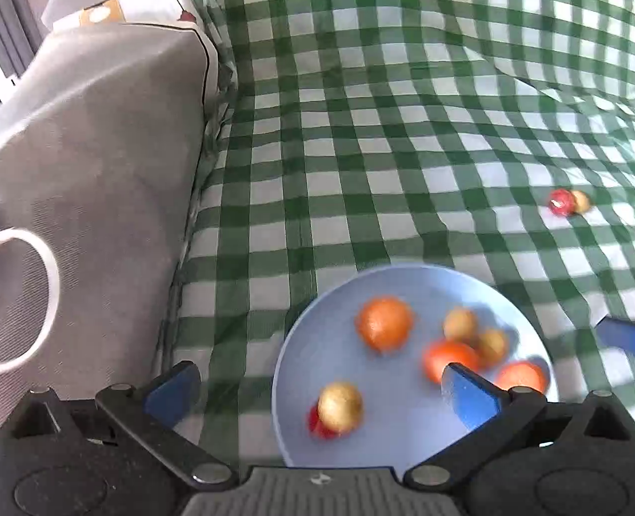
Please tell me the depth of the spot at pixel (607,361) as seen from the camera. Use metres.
0.236
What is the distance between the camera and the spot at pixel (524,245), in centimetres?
31.4
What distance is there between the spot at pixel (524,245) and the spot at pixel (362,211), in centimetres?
16.0
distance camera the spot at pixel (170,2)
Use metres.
0.341
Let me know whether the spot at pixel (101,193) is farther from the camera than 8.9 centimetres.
Yes
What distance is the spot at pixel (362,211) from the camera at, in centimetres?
33.9
